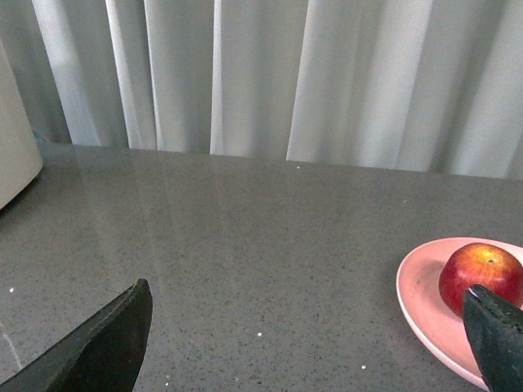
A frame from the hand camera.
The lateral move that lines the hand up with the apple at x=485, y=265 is 20.2 centimeters to the right.
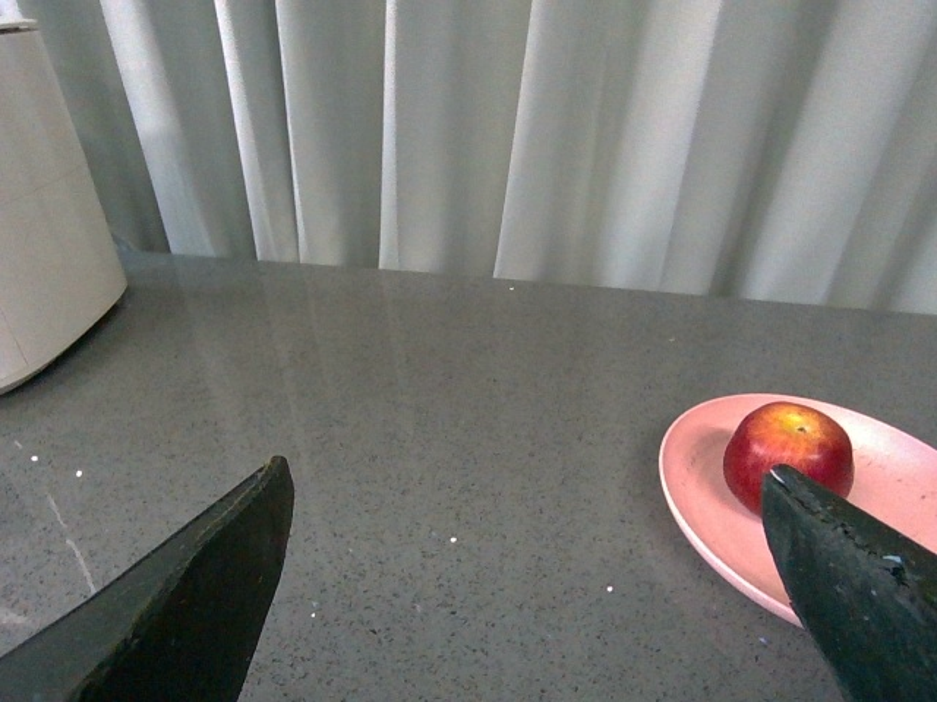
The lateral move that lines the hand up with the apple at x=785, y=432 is 19.7 centimeters to the right.
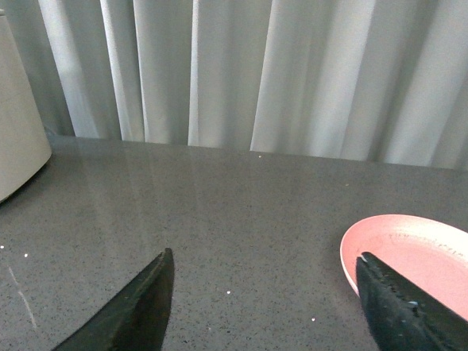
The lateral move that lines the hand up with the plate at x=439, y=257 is 27.8 centimeters to the right.
